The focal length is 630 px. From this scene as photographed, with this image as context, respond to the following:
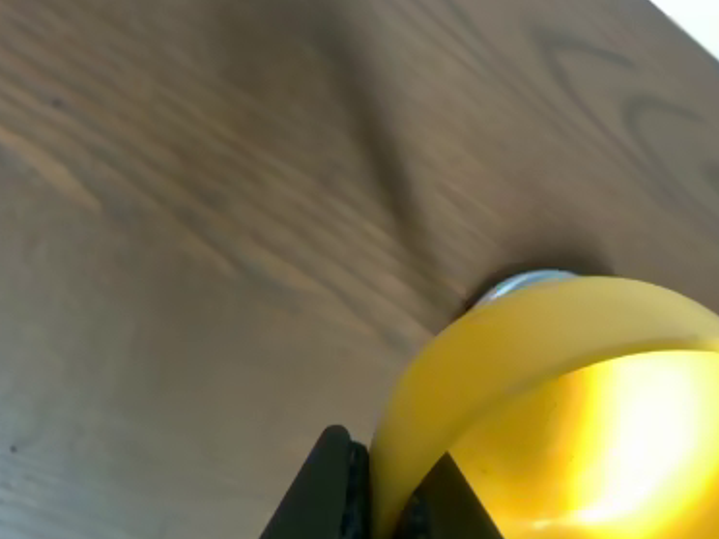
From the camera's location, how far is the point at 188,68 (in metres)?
0.327

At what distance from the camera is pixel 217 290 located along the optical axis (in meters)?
0.324

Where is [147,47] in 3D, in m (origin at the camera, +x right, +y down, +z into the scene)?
(-0.108, -0.114, 0.318)

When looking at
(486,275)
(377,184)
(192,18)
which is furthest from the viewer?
(486,275)

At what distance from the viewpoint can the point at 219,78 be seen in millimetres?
334

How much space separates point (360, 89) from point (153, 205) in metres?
0.140

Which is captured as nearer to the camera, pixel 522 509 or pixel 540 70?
pixel 522 509

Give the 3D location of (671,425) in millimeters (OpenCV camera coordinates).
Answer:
(55, 27, 109)

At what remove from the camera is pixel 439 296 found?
382 mm

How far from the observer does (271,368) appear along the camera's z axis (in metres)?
0.332

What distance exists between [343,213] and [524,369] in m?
0.285

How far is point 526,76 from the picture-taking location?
429 millimetres

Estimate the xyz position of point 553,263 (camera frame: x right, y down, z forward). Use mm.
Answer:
(133, -4, 424)

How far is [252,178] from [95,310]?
0.102 meters

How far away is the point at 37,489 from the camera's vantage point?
11.12 inches

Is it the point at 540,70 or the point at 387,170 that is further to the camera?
the point at 540,70

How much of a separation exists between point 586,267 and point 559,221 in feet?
0.128

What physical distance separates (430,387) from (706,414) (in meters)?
0.054

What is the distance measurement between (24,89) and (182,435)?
18.0cm

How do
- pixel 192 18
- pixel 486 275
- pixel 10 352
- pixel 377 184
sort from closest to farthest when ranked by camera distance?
pixel 10 352 → pixel 192 18 → pixel 377 184 → pixel 486 275

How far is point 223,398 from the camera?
12.62 inches

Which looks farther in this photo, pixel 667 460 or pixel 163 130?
pixel 163 130

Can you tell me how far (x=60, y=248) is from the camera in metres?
0.294
